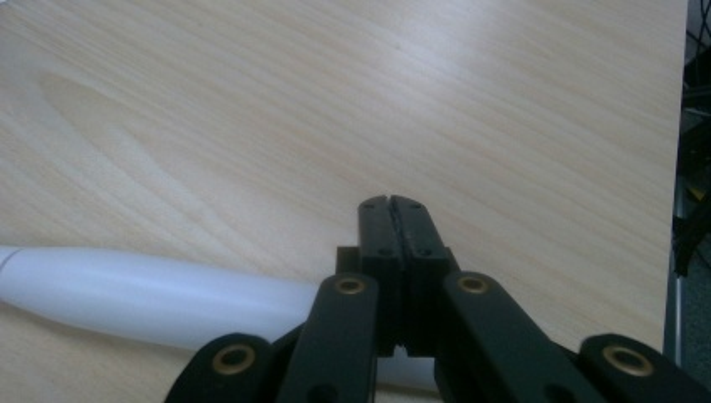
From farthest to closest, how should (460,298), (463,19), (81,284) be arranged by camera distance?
(463,19)
(81,284)
(460,298)

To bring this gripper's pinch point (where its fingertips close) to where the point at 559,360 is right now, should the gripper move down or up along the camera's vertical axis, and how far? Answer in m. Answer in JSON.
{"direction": "down", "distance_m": 0.016}

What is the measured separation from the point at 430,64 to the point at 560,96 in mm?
76

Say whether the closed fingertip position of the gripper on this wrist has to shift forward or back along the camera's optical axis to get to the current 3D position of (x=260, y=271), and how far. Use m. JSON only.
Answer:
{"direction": "forward", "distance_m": 0.021}

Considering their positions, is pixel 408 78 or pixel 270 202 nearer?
pixel 270 202

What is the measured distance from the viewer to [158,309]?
105 millimetres

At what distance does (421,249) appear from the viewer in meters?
0.079

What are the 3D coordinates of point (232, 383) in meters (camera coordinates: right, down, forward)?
(-0.018, 0.026, 0.052)

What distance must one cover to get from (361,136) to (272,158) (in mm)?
42

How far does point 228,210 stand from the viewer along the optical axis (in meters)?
0.142

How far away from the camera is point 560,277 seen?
0.498 feet

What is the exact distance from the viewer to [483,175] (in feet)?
0.554

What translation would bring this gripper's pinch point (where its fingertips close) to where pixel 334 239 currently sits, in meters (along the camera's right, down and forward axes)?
(-0.017, 0.008, 0.031)

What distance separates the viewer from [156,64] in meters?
0.167

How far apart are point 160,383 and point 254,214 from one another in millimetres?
63

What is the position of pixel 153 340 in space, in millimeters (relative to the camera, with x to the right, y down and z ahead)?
(-60, 42, 108)

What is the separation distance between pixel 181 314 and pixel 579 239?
161 millimetres

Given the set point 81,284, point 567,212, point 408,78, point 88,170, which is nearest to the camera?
point 81,284

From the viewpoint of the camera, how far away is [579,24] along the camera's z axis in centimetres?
23.5

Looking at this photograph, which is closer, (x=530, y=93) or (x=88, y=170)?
(x=88, y=170)

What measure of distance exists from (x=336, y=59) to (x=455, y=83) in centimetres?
6.4

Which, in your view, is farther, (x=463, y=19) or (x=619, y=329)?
(x=463, y=19)

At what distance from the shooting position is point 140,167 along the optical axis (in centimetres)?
14.3

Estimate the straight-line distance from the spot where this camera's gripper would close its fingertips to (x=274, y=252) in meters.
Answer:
0.048

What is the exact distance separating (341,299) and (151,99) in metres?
0.140

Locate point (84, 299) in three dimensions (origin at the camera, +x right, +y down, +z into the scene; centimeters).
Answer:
(-7.8, 2.8, 10.4)

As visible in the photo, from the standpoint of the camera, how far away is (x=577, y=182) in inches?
6.93
